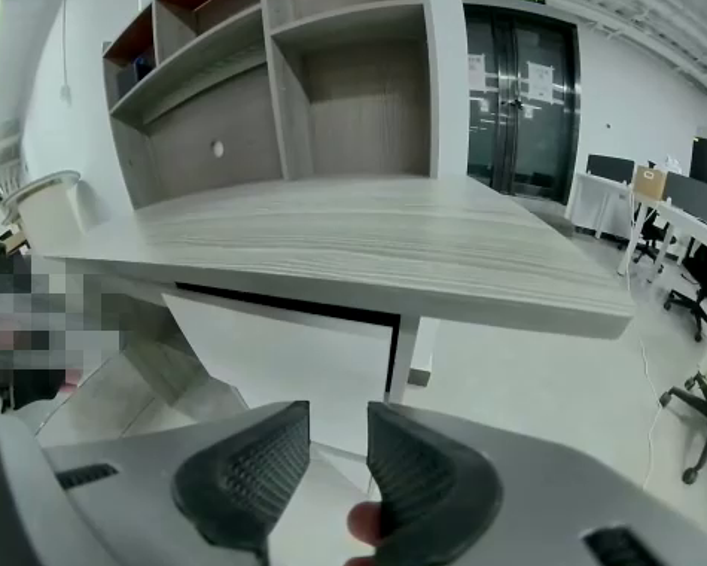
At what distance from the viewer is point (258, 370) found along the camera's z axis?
0.169 m

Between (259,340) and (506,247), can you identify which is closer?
(506,247)

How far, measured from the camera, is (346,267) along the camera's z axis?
0.081 m

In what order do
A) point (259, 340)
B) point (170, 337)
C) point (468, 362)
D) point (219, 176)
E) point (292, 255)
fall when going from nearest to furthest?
point (292, 255), point (259, 340), point (219, 176), point (170, 337), point (468, 362)

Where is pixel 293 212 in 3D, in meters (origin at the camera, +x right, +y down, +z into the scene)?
(-0.044, -0.053, 0.161)

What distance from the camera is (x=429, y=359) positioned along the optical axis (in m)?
0.750

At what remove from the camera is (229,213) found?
185 mm

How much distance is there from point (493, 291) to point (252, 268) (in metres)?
0.086

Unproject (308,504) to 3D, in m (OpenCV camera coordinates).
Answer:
(-0.109, 0.608, 0.454)

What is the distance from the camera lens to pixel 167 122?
48.1cm

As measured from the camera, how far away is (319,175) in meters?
0.454

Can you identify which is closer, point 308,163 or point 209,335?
point 209,335

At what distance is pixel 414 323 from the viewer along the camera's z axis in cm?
12.7

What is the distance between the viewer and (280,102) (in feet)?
1.039

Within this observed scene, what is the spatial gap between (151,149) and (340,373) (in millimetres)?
928

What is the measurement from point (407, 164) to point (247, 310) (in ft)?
1.399

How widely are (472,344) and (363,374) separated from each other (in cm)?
100.2

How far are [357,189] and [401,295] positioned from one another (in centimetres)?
20.0

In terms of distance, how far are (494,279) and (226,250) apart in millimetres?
118

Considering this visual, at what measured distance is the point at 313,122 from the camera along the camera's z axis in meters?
0.428

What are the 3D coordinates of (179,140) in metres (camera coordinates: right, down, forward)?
(-0.515, -0.444, 0.509)

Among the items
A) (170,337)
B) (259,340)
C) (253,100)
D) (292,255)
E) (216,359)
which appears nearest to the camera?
(292,255)

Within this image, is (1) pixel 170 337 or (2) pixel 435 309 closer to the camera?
(2) pixel 435 309
